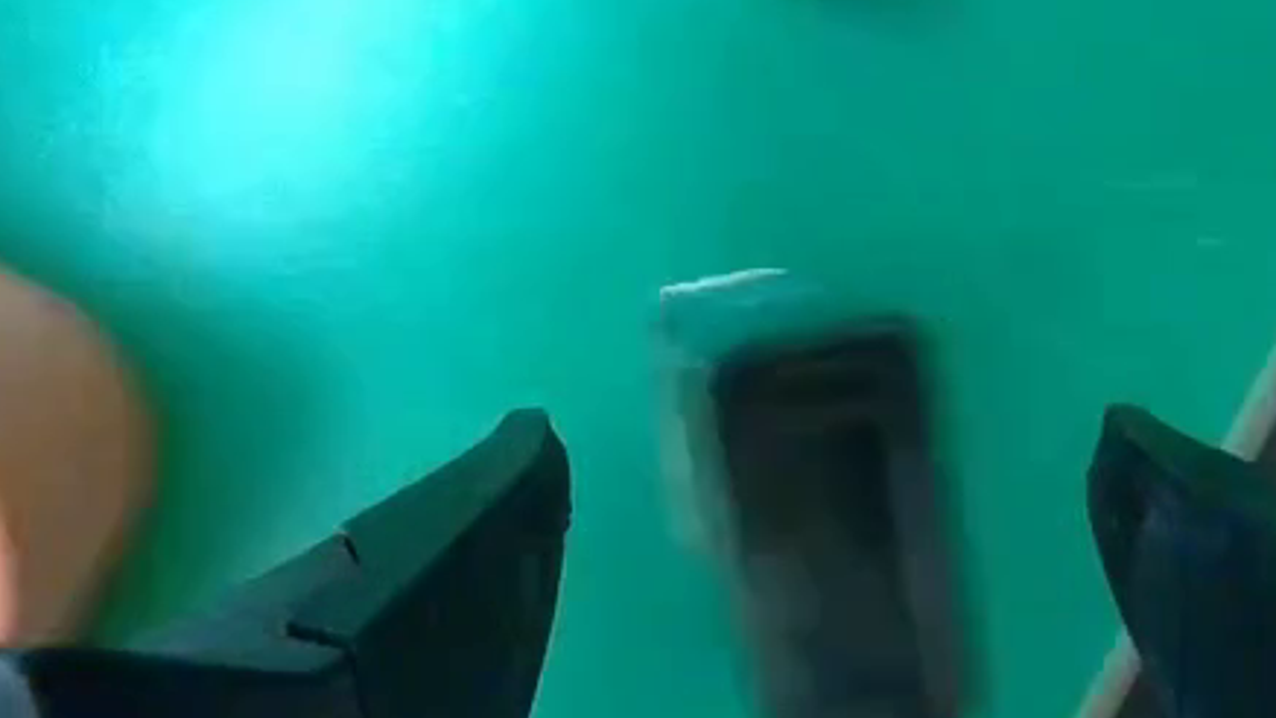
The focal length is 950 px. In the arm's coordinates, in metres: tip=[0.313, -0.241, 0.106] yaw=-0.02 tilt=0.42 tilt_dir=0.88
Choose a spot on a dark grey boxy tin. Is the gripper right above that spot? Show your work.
Dark grey boxy tin: pixel (816, 526)
Where the gripper would land: (801, 445)
Gap right in the image ≈ 0.001 m
Gap up in the image ≈ -0.010 m
Image right, in the arm's axes = (cos(yaw), sin(yaw)) = (cos(-0.02), sin(-0.02)) = (1.000, -0.020)
Image up, in the arm's axes = (-sin(yaw), cos(yaw)) = (0.020, 1.000)
Move = gap right × image right + gap up × image up = 0.001 × (1.000, -0.020) + (-0.010) × (0.020, 1.000) = (0.001, -0.010) m
Goal = tip + move = (0.313, -0.241) + (0.001, -0.010) = (0.314, -0.251) m
Distance to move = √(0.001² + (-0.010)²) = 0.010 m
Lined up (within 0.02 m)? 0.010 < 0.02, so yes
